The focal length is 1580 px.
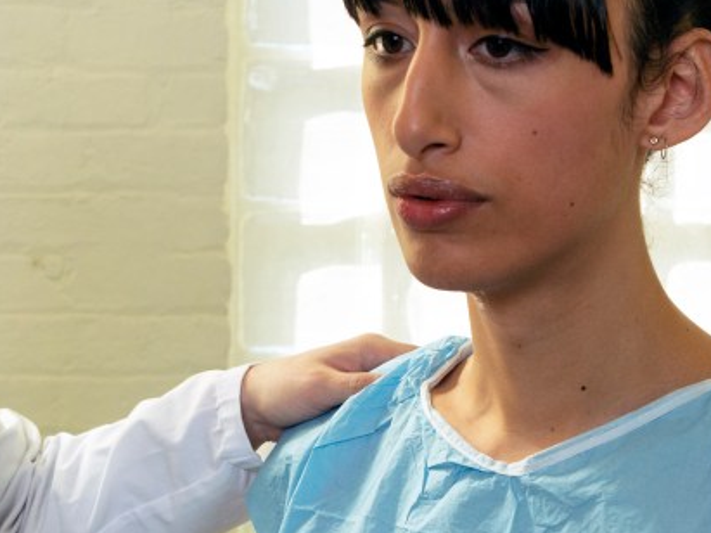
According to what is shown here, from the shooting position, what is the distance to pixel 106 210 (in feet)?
7.11

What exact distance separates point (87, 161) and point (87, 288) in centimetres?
17

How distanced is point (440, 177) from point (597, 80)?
125 mm

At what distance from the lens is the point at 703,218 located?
106 inches

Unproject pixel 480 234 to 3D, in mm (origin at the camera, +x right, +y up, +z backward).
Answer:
(85, 22, -1082)

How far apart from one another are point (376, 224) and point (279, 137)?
0.20m

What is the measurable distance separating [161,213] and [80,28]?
0.27m

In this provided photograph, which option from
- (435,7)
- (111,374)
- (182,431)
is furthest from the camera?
(111,374)

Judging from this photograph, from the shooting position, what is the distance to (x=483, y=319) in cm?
119

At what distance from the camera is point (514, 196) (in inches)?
42.3

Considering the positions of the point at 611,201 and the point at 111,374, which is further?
the point at 111,374

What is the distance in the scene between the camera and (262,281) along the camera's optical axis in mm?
2399

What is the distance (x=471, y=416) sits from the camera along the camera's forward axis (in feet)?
4.00

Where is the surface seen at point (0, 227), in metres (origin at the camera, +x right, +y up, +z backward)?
(-0.47, 0.05, -2.12)

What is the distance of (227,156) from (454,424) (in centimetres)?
106

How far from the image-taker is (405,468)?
4.00ft

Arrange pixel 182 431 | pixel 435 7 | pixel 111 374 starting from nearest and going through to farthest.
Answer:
pixel 435 7
pixel 182 431
pixel 111 374

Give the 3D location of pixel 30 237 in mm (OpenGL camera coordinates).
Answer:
(-436, 38, -2137)

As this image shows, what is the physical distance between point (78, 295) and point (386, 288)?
52cm

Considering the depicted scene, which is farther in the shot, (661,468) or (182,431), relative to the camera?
(182,431)

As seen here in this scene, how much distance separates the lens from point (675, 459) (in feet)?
3.50

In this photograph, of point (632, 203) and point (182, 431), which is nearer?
point (632, 203)

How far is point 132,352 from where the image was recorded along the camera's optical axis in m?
2.20
